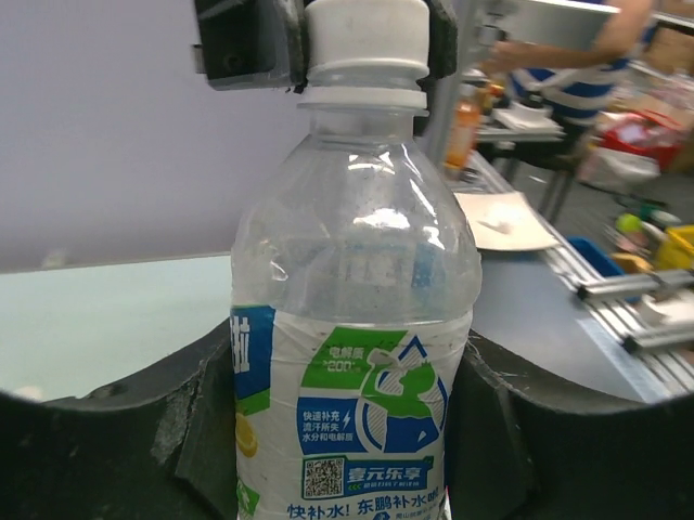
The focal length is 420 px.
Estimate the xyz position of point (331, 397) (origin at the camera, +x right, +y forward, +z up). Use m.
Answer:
(-0.004, 0.094, -0.030)

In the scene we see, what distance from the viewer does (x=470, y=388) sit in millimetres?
99

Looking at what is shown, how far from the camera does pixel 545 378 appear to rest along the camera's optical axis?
0.086m

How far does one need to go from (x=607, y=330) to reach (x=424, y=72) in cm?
74.4

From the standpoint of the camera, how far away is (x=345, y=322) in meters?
0.091

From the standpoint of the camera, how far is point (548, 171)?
6.068 ft

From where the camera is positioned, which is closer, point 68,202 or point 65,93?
point 65,93

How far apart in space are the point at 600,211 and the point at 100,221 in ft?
8.961

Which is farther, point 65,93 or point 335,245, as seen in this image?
point 65,93

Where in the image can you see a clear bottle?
[358,282]

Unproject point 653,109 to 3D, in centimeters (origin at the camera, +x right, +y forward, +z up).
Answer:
(228.0, 315.8, 115.6)

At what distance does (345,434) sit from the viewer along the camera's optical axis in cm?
9.6

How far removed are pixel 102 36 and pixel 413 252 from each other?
0.685 m

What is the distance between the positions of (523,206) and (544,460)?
973 mm

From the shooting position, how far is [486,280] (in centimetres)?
77.1

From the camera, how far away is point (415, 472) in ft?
0.328

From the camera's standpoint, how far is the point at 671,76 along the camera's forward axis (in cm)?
339.6

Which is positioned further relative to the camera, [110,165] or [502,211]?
[502,211]
